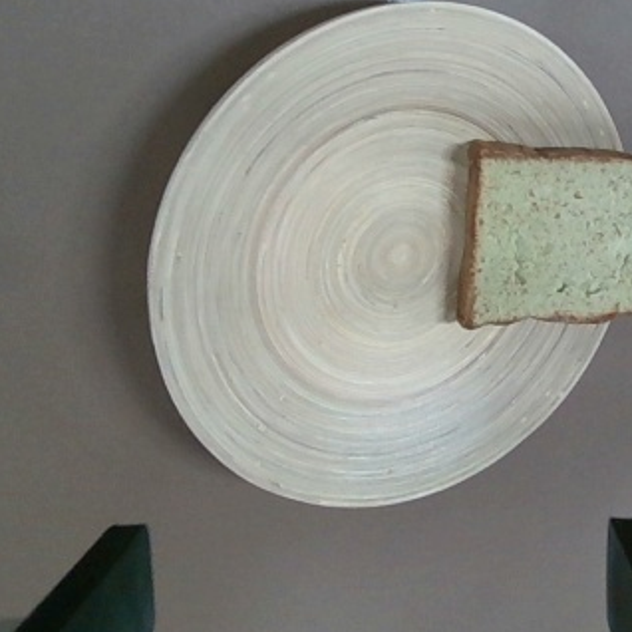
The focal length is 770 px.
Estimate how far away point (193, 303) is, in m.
0.392
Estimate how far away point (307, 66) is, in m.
0.374
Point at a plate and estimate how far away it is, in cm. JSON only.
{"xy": [320, 366], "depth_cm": 45.7}
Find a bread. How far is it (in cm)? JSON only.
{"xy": [577, 231], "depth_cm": 46.9}
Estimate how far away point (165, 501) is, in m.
0.453
